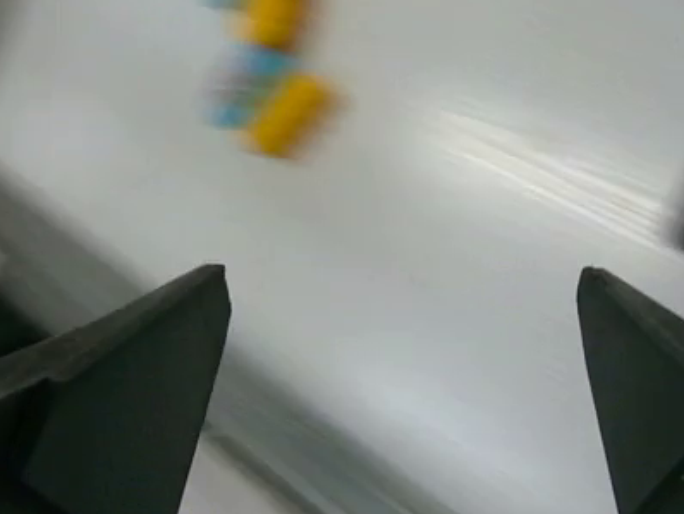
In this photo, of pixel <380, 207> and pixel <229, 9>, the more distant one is pixel <229, 9>.
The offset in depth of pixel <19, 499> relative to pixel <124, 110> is -512mm.
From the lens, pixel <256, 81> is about 469mm away.
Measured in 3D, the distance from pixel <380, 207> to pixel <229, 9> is 219mm.
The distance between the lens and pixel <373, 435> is 434mm.
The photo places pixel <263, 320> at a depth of 490mm.
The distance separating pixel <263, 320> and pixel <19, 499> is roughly 409mm.
